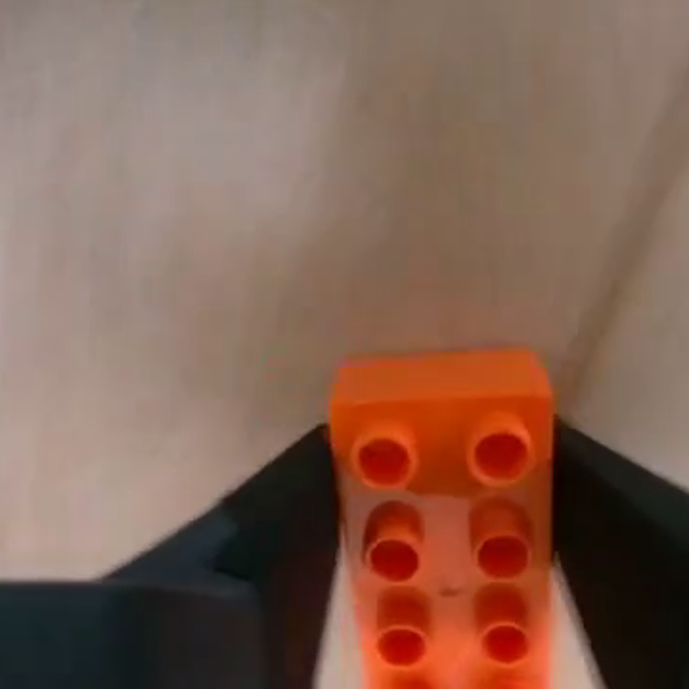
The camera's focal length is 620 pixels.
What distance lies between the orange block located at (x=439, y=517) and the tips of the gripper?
0.7 inches.
